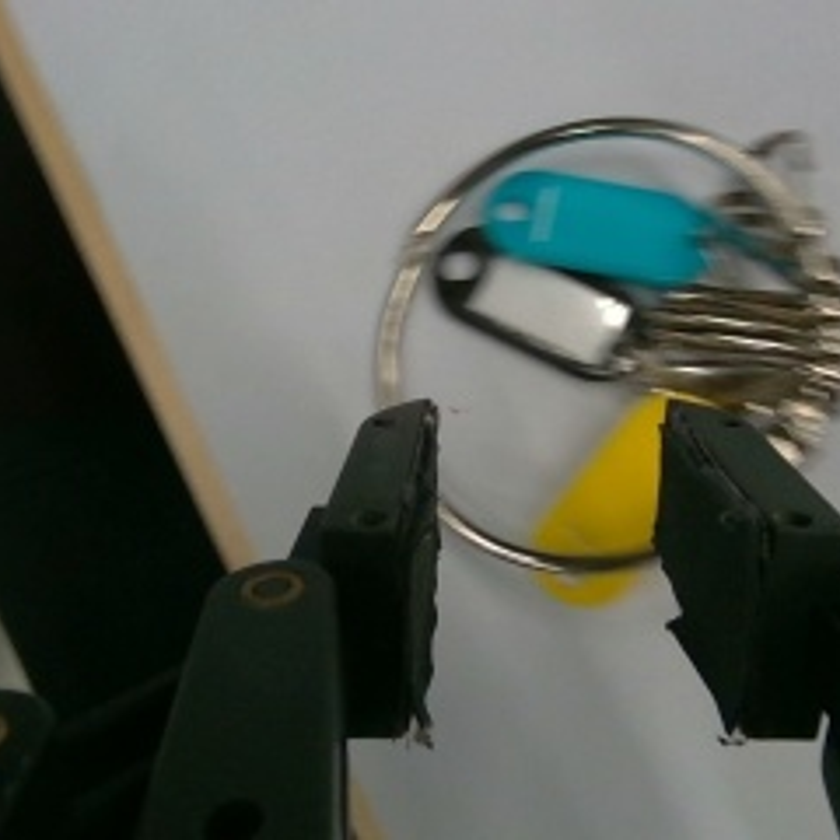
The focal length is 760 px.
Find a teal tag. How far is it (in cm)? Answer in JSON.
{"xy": [607, 229], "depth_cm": 15.8}
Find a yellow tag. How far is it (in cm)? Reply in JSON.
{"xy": [596, 519], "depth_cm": 15.1}
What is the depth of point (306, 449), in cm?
16.3
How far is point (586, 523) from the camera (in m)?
0.15
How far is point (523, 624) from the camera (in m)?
0.15
